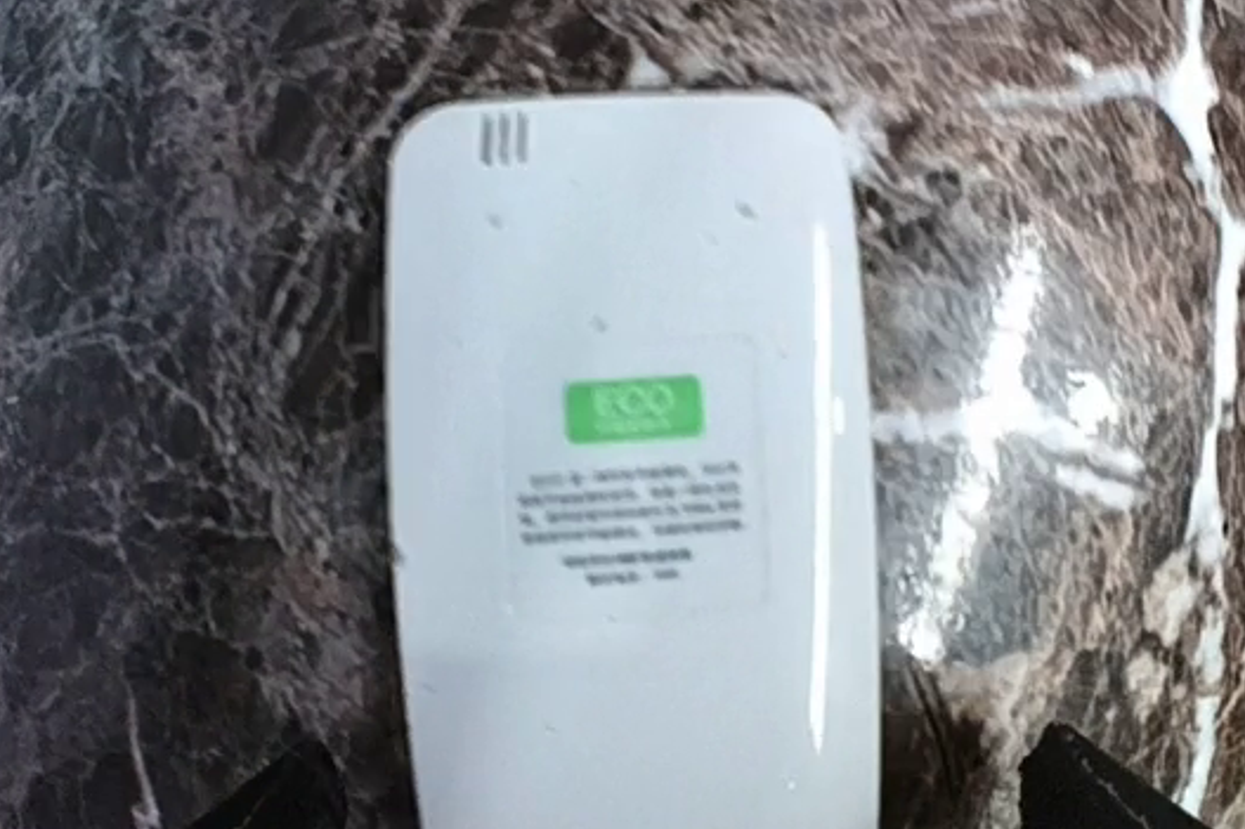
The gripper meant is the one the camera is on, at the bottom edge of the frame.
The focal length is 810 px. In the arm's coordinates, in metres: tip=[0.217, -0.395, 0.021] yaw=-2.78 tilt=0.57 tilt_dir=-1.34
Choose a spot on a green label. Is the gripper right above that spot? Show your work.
Green label: at (627, 407)
Spot straight below the gripper: (686, 791)
Offset right in the picture ≈ -0.006 m
Offset up in the picture ≈ 0.048 m
Picture right, in the arm's axes = (cos(yaw), sin(yaw)) = (cos(-2.78), sin(-2.78)) = (-0.935, -0.354)
Picture up, in the arm's axes = (-sin(yaw), cos(yaw)) = (0.354, -0.935)
Move = offset right * picture right + offset up * picture up = -0.006 * (-0.935, -0.354) + 0.048 * (0.354, -0.935) = (0.023, -0.043) m
Goal = tip + move = (0.217, -0.395) + (0.023, -0.043) = (0.240, -0.438) m
Length of the move = sqrt(0.023^2 + (-0.043)^2) = 0.049 m
Lined up (within 0.02 m)? 0.049 >= 0.02, so no
